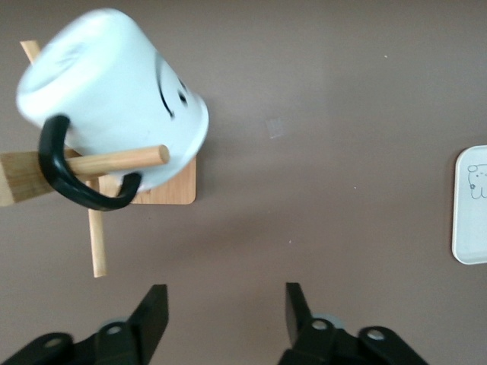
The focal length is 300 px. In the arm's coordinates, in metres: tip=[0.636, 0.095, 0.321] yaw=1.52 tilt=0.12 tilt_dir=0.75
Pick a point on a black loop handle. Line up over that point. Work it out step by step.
Black loop handle: pixel (58, 174)
Spot straight below the gripper: (223, 190)
Gap right in the image ≈ -0.081 m
Gap up in the image ≈ 0.071 m
Image right, in the arm's axes = (cos(yaw), sin(yaw)) = (cos(1.52), sin(1.52)) = (0.051, 0.999)
Image up, in the arm's axes = (-sin(yaw), cos(yaw)) = (-0.999, 0.051)
Move = gap right × image right + gap up × image up = -0.081 × (0.051, 0.999) + 0.071 × (-0.999, 0.051) = (-0.075, -0.077) m
Goal = tip + move = (0.636, 0.095) + (-0.075, -0.077) = (0.561, 0.018) m
Length of the move = √((-0.075)² + (-0.077)²) = 0.107 m
Lined up already (within 0.02 m)? 0.107 ≥ 0.02, so no
